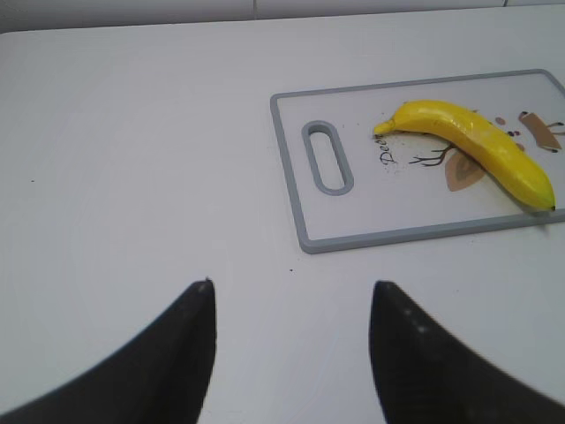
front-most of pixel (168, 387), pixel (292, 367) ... pixel (168, 387)
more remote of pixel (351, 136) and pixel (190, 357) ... pixel (351, 136)
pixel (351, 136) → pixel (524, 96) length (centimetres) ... 23
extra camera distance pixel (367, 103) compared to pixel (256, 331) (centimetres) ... 17
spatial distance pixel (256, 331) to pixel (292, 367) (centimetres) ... 4
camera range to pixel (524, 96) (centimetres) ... 53
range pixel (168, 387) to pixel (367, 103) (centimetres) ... 48
